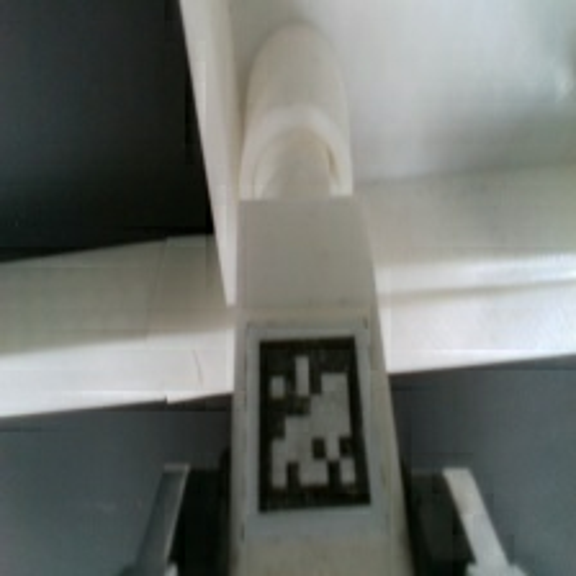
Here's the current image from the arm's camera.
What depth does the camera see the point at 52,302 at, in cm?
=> 16.0 cm
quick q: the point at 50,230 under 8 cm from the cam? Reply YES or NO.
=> NO
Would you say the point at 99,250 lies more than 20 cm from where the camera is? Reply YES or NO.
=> NO
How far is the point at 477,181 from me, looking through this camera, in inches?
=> 5.8 in
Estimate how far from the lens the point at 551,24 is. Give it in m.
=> 0.126 m
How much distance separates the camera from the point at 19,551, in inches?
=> 11.1 in
